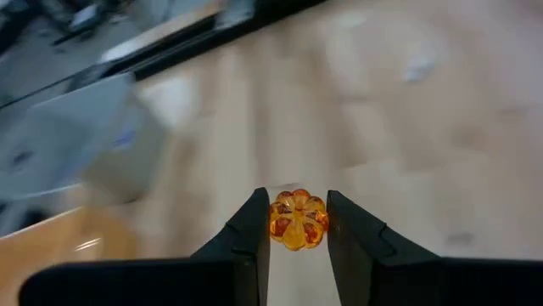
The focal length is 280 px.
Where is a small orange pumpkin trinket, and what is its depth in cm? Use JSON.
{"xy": [299, 216], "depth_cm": 9.5}
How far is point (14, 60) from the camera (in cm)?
410.9
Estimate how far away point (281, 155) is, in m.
0.275
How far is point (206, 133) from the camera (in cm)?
33.9
